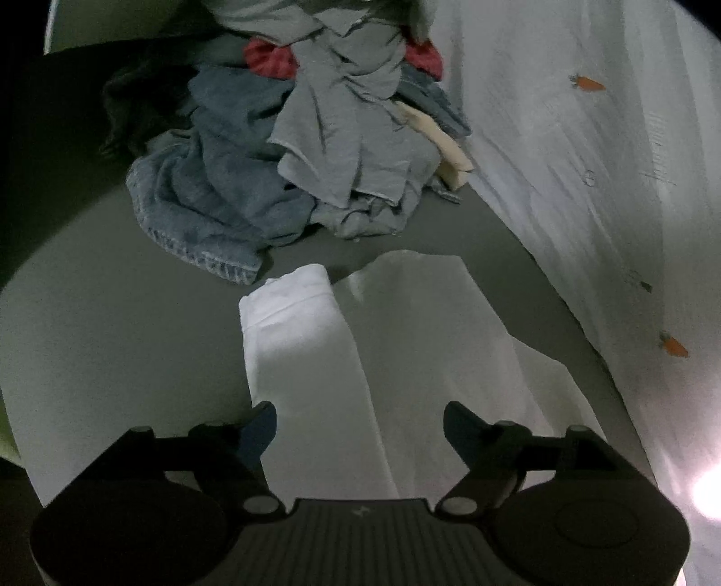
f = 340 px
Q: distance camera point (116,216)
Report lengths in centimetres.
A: Point (116,216) has a depth from the camera of 24.5 centimeters.
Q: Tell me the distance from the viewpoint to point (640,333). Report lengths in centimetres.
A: Looking through the camera, point (640,333) is about 48.1 centimeters away.
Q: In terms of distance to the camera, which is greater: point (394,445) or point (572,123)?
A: Seen from the camera, of point (394,445) and point (572,123) the further one is point (572,123).
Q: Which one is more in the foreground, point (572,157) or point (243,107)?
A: Of point (572,157) and point (243,107), the lower depth value goes to point (243,107).
